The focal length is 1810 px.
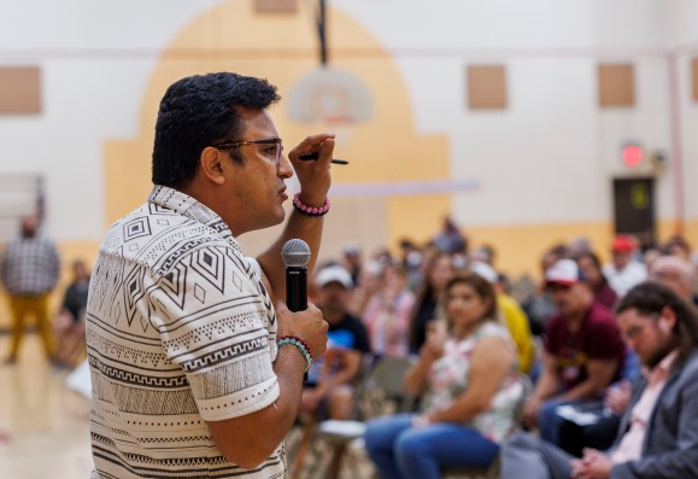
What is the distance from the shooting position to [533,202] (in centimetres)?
2684

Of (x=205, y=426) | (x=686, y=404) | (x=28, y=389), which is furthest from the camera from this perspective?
(x=28, y=389)

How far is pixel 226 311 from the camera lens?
98.7 inches

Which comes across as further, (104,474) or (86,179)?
(86,179)

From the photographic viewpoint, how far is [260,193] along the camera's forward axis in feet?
9.22

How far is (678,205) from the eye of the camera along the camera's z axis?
2653cm

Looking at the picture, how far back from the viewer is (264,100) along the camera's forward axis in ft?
9.36

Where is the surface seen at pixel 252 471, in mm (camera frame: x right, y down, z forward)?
(-141, 338, 2650)

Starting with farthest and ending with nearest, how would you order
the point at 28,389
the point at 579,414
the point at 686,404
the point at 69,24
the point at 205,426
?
the point at 69,24
the point at 28,389
the point at 579,414
the point at 686,404
the point at 205,426

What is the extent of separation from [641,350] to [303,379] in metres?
3.65

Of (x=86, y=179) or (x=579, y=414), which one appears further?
(x=86, y=179)

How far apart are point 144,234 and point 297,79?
72.5 ft

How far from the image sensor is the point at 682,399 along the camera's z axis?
19.4 ft

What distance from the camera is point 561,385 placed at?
359 inches

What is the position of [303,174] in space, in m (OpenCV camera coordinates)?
(-0.09, -0.12, 3.43)

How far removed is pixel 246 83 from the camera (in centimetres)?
281

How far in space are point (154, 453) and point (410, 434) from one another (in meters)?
5.31

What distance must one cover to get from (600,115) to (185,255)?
2462cm

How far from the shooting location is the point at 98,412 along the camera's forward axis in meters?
2.85

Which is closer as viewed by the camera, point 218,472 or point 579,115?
point 218,472

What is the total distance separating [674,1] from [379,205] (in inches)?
206

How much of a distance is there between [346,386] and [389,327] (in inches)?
138

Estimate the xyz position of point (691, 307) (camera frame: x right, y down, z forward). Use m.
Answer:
(1.17, 0.23, 6.21)
